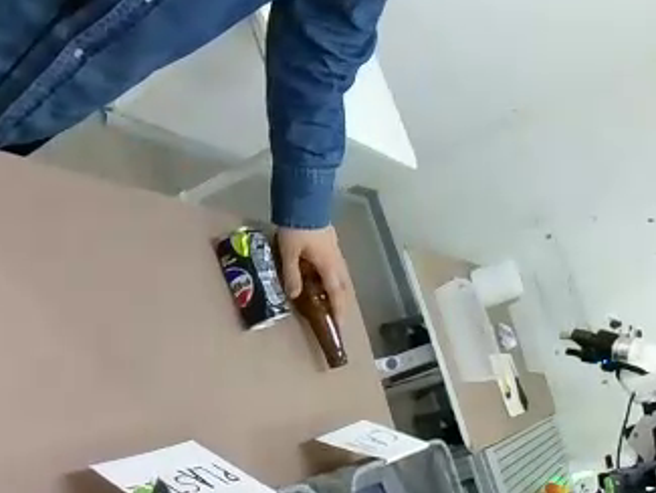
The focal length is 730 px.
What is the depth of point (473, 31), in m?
2.825
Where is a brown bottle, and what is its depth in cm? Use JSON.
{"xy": [311, 304], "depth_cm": 93.2}
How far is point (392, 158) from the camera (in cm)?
156.3
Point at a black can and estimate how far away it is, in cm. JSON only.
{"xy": [245, 251], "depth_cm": 81.5}
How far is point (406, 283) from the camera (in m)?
3.512
